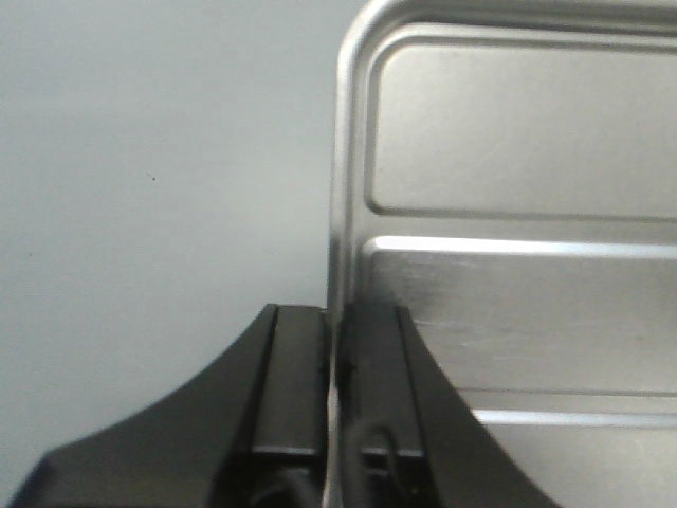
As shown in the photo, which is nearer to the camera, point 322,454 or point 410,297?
point 322,454

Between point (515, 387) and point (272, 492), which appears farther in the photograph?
point (515, 387)

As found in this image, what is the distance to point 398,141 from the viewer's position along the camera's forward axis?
119mm

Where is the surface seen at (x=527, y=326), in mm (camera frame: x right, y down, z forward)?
(49, 23, 127)

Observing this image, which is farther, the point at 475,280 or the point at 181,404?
the point at 475,280

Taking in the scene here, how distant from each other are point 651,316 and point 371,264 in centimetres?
7.0

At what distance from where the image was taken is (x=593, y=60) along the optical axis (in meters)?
0.118

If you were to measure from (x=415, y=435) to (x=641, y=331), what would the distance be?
0.086 metres

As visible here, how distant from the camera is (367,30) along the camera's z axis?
0.113 m

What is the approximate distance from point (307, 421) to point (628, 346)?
0.297 ft

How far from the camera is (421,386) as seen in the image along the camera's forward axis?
3.31 inches

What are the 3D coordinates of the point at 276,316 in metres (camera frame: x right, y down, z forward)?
(-0.010, 0.018, 0.110)

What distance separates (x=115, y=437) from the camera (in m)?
0.065

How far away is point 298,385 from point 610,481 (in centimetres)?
9.8

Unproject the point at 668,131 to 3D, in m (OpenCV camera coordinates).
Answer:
(0.078, -0.023, 0.120)

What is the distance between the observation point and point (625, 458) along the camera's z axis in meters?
0.134

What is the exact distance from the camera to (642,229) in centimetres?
12.4

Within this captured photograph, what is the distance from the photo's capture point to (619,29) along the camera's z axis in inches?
4.53

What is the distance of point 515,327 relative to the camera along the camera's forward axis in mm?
126

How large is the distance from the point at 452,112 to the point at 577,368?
7.1 cm

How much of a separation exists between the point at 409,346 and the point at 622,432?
0.249ft
